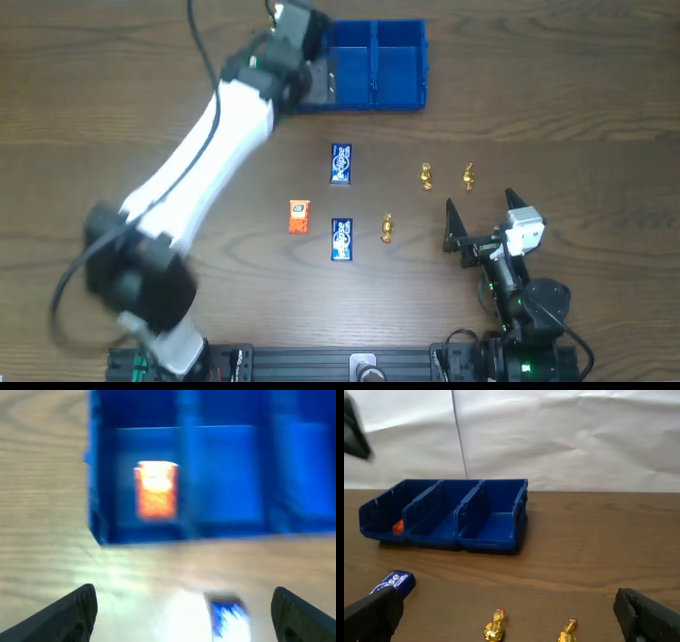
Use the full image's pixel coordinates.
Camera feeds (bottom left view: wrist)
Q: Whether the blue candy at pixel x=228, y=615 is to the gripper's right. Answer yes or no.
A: Yes.
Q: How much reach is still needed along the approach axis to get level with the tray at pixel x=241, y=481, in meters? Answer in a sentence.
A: In the pointing direction, the distance still to close between the jaws and the tray at pixel x=241, y=481 is 0.219 meters.
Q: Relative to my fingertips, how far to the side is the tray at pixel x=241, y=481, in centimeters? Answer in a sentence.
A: The TCP must translate sideways to align with the tray at pixel x=241, y=481, by 6.6 centimeters to the right.
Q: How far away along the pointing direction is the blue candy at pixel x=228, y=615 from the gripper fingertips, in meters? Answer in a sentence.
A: The fingertips would draw level with the blue candy at pixel x=228, y=615 after a forward move of 0.110 meters.
